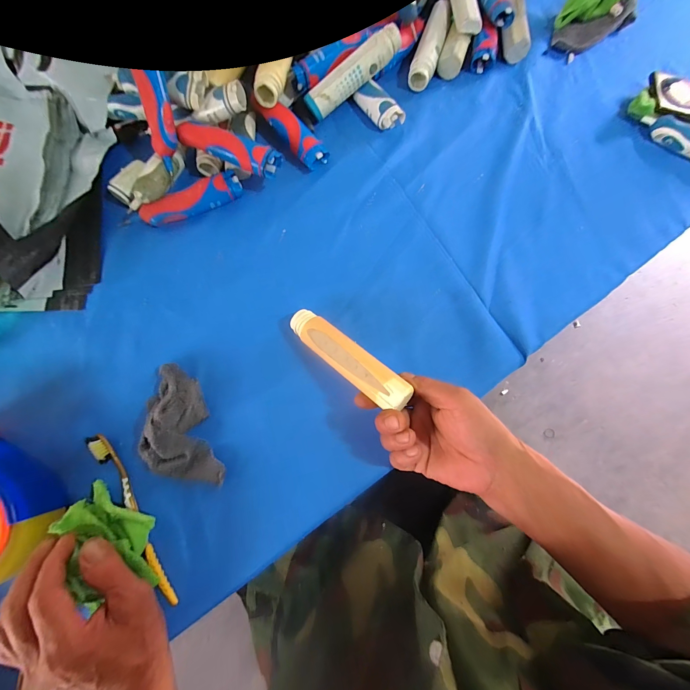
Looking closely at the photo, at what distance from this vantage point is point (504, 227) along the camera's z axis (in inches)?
16.04

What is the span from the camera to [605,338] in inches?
39.34

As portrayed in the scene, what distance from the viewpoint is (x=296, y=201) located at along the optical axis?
0.419 meters

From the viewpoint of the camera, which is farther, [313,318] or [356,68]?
[356,68]

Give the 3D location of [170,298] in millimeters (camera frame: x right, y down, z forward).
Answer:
(-215, -57, 386)

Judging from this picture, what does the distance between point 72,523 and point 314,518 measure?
221 mm

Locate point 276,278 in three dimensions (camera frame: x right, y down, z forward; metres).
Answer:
(-0.088, -0.084, 0.397)

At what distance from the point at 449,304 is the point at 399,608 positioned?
33.9cm

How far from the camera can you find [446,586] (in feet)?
0.986

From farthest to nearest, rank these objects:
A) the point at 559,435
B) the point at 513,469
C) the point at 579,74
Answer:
the point at 559,435 > the point at 579,74 > the point at 513,469

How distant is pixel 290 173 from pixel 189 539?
0.456 meters

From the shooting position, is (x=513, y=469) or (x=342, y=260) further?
(x=342, y=260)

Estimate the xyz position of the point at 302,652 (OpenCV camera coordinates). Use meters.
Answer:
(-0.049, 0.353, 0.359)

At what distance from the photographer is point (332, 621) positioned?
1.227ft

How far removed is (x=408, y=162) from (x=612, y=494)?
1.071m

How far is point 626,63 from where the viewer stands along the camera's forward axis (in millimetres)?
479

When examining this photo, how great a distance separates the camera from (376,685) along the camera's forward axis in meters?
0.278

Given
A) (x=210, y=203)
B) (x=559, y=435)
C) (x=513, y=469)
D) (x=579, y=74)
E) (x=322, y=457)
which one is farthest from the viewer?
(x=559, y=435)

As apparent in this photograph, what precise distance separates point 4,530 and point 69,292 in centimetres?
25.4

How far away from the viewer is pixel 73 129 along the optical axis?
41.7 cm

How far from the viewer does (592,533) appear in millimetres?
255

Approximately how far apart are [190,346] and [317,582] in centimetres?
33.9
